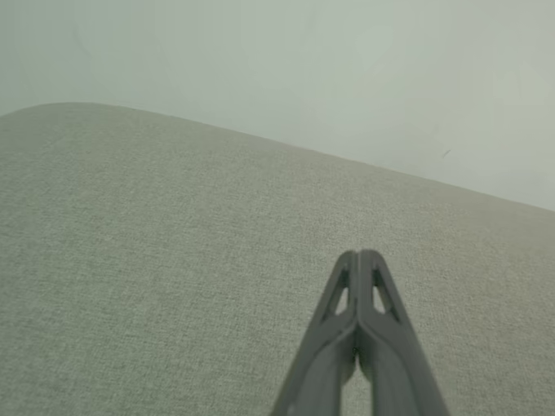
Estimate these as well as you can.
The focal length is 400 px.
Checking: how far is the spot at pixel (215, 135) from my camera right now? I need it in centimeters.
About 45 centimeters.

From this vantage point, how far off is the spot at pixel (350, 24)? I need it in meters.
About 0.57 meters.

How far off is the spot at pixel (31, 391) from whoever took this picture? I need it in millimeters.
About 183 millimeters.

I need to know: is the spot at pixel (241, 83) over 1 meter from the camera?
No.

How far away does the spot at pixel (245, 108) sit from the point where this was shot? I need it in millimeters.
About 646 millimeters.

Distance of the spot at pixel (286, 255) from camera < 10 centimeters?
No.

